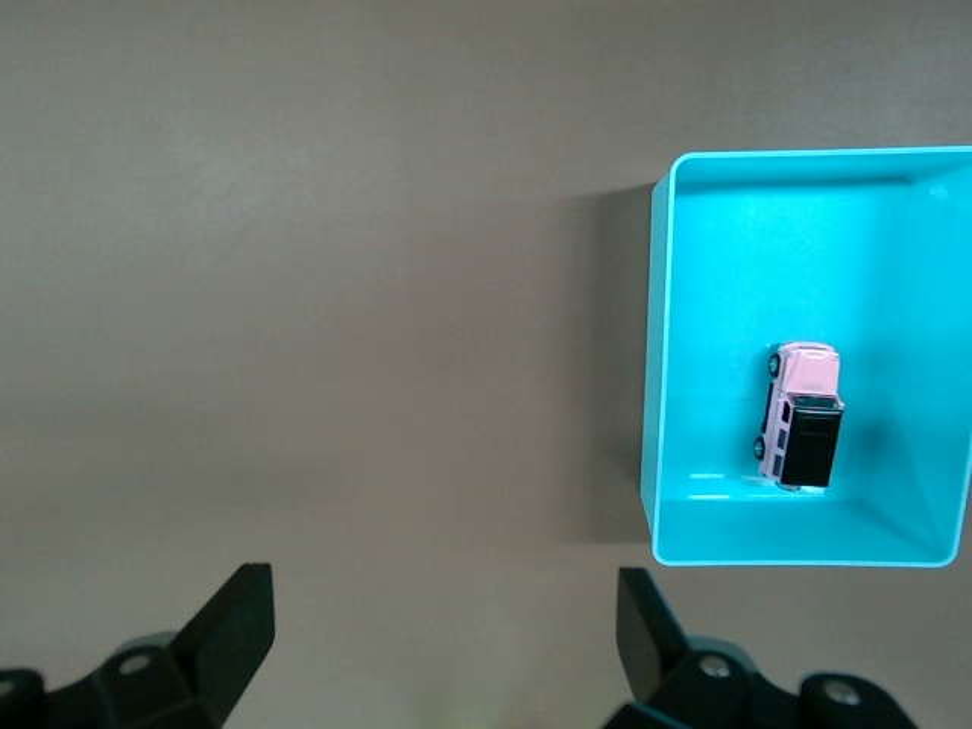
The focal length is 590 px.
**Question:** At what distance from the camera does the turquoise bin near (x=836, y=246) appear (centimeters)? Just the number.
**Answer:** 51.5

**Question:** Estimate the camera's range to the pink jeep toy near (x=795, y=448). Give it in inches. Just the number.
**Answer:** 19.8

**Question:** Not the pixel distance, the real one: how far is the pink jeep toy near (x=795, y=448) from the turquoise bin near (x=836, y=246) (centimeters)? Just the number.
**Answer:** 18.3

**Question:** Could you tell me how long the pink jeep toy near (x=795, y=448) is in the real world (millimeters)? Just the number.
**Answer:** 129

